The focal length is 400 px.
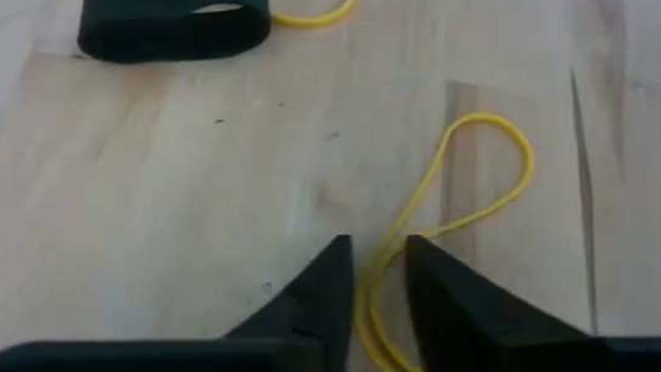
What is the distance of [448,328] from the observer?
7.5 cm

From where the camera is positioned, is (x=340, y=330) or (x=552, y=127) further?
(x=552, y=127)

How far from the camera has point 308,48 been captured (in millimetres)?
123

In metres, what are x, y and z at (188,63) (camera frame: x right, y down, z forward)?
(-0.041, -0.036, 0.120)

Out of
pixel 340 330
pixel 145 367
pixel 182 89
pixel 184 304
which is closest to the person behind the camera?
pixel 145 367

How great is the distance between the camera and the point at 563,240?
10.0 centimetres

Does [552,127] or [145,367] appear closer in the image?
[145,367]

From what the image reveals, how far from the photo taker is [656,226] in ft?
0.33

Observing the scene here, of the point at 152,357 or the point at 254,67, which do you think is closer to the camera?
the point at 152,357

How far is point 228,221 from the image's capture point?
0.10 metres

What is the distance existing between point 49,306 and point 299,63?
89 mm

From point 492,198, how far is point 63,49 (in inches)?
5.13

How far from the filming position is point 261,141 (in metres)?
0.11

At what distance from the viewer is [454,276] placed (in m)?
0.08

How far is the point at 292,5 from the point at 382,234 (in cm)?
7.9

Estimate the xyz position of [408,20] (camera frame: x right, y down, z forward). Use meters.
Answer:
(0.025, -0.053, 0.127)

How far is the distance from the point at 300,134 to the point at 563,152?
0.07 metres

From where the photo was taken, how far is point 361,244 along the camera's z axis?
0.331 feet

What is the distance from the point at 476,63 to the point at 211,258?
0.311 ft

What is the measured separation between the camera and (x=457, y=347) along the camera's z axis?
7.1 centimetres

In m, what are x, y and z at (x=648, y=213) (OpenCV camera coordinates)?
(0.085, 0.007, 0.103)

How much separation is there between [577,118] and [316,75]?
7.8 cm

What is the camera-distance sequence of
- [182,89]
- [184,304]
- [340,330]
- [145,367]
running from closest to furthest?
[145,367]
[340,330]
[184,304]
[182,89]
